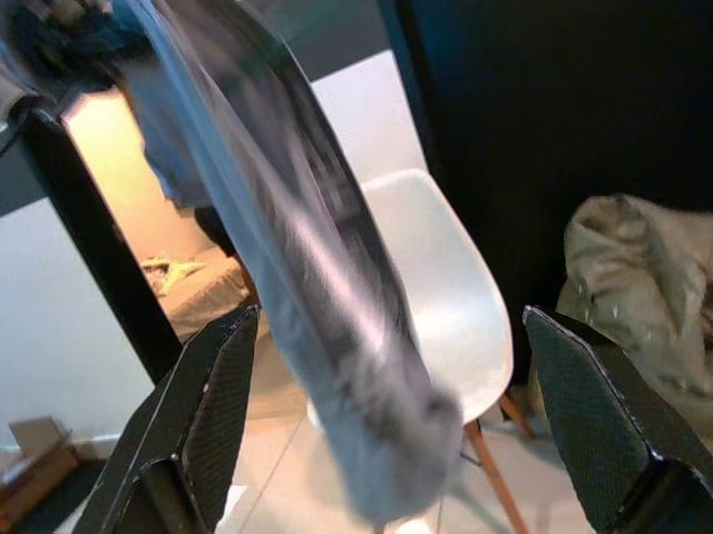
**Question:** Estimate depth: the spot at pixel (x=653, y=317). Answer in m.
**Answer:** About 0.793 m.

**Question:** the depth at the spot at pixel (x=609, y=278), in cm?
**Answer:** About 88.5 cm.

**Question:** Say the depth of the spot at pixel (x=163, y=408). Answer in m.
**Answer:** About 0.075 m.

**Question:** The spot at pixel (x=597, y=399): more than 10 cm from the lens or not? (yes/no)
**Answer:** No.

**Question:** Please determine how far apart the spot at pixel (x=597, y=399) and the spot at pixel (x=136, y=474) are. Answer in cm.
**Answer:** About 7.8 cm.

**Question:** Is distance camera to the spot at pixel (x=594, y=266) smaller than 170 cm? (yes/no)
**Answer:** Yes.

